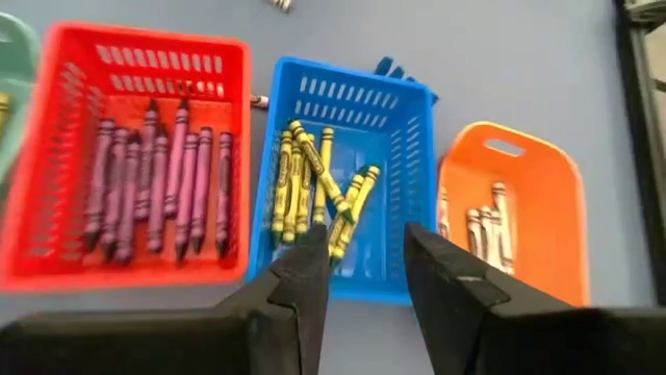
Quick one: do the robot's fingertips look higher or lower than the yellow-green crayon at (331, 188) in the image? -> In the image, the robot's fingertips appear lower than the yellow-green crayon at (331, 188).
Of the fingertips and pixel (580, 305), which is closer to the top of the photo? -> The fingertips are closer to the top edge than pixel (580, 305).
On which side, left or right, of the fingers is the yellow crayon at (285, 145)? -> Hmm, left.
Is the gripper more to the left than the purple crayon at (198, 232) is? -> No
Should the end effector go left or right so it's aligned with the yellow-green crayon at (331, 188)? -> Hmm, left.
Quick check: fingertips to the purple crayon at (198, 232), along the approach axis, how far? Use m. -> Estimated 0.105 meters.
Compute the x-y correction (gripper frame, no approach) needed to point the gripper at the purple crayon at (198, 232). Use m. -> To line the gripper up with the purple crayon at (198, 232) in its own frame, it should move 0.100 meters left and 0.051 meters down.
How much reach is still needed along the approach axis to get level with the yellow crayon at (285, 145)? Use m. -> 0.156 meters forward.
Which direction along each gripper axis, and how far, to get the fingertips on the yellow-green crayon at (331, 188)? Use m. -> Move the gripper 0.012 meters left, 0.033 meters down and 0.142 meters forward.
